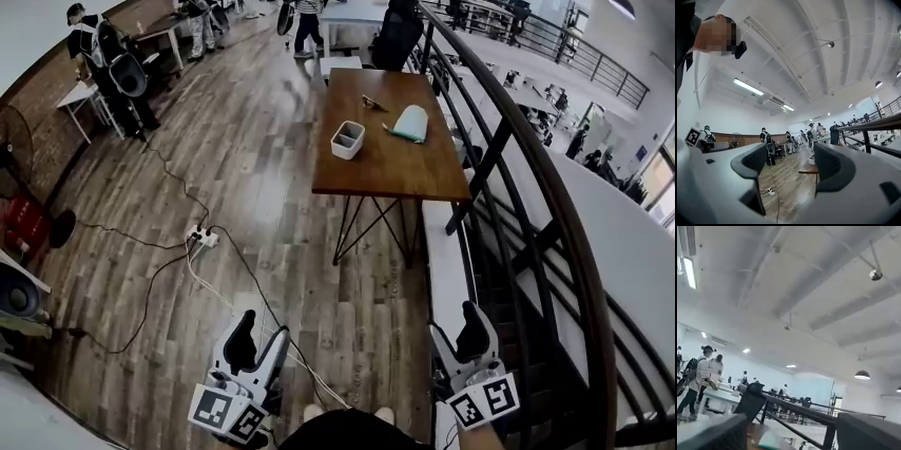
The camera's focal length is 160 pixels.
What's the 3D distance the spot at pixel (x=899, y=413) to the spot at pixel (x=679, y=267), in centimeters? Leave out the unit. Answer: 924
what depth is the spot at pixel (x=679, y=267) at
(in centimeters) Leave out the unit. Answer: 276
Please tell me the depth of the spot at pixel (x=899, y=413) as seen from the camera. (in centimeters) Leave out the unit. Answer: 594
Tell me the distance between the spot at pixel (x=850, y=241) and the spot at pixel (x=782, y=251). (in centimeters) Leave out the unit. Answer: 129
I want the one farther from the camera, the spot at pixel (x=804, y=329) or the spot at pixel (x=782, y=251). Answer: spot at pixel (x=804, y=329)
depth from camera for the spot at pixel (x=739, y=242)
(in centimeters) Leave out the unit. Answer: 276
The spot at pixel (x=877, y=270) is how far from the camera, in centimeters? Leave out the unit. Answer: 195
